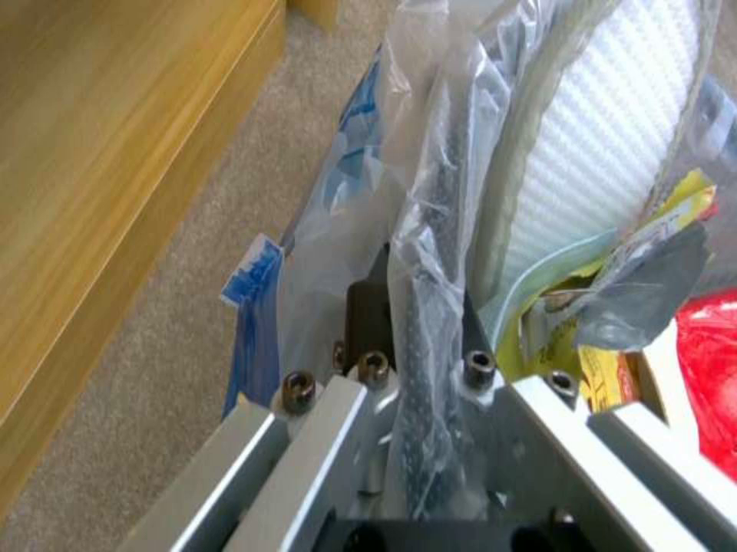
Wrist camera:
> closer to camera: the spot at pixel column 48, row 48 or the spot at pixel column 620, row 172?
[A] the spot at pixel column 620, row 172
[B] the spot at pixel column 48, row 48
A
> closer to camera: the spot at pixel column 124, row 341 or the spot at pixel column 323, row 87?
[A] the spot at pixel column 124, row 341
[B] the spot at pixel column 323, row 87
A
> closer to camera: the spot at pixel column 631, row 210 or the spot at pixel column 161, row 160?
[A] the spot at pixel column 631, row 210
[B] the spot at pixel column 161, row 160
A
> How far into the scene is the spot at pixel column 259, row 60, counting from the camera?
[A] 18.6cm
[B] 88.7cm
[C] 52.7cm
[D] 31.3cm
C
